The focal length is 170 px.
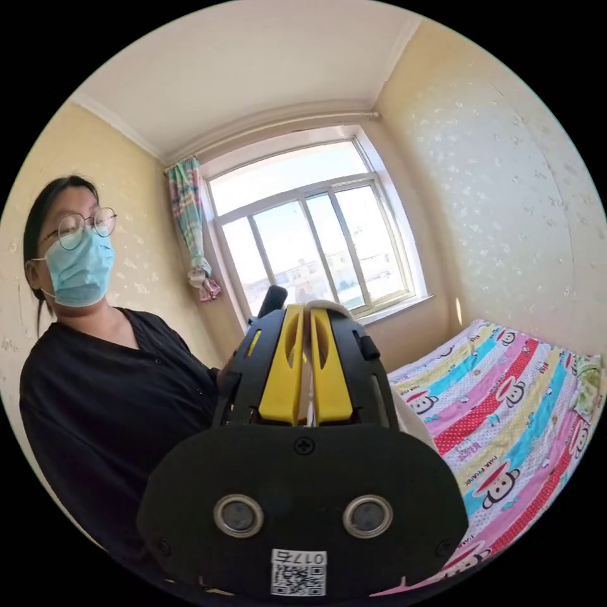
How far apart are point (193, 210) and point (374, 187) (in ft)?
6.155

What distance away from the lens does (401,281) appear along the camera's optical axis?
1.779m

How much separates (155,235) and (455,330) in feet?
10.152

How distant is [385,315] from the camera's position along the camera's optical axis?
157.6cm

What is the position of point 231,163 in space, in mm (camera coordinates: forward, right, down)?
(1496, -798, -1660)

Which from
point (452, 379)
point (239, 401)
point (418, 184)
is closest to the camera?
point (239, 401)

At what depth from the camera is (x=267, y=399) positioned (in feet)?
0.207

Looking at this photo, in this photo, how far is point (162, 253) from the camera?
116.3cm

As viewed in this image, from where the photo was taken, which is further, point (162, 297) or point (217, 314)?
point (217, 314)

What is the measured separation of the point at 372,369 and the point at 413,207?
203.1 cm

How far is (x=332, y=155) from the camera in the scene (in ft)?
5.111

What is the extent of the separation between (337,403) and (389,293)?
199.8cm

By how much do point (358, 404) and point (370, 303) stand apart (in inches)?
72.58

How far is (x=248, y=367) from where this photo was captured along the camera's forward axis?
0.075m

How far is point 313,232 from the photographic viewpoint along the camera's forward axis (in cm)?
164.8

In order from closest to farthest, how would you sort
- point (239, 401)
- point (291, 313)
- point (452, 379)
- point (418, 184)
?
point (239, 401)
point (291, 313)
point (452, 379)
point (418, 184)

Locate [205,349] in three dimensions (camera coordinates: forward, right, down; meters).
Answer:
(1.436, -0.878, 0.359)

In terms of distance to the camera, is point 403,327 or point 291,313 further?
point 403,327

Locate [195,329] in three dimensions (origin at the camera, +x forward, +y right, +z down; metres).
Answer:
(1.378, -0.939, 0.170)

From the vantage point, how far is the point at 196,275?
1.354m

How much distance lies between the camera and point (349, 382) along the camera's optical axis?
0.068m

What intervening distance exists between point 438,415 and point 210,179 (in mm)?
2910

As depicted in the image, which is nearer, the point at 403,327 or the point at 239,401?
the point at 239,401
